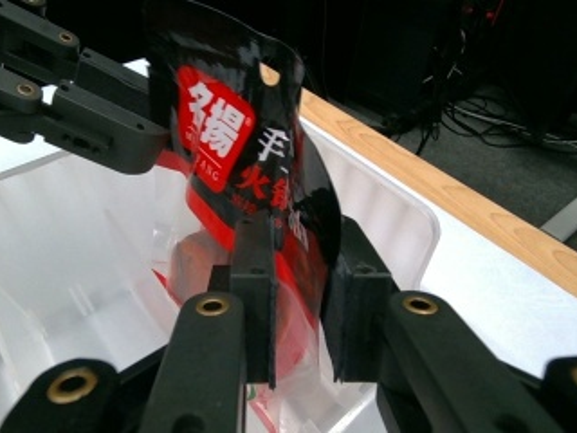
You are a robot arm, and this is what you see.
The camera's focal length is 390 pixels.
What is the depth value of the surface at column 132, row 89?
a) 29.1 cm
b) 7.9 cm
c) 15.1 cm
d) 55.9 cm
c
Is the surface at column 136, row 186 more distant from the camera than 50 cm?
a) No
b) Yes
a
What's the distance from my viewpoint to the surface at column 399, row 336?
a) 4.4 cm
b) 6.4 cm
b
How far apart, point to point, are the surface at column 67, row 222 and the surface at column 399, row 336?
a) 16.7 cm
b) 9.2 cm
a
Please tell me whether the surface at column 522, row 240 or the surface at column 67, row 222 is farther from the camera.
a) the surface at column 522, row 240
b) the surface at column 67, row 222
a
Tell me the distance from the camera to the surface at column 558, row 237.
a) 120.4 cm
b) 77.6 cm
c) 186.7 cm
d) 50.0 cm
a
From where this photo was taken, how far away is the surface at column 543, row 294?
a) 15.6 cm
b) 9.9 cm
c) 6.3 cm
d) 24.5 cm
d
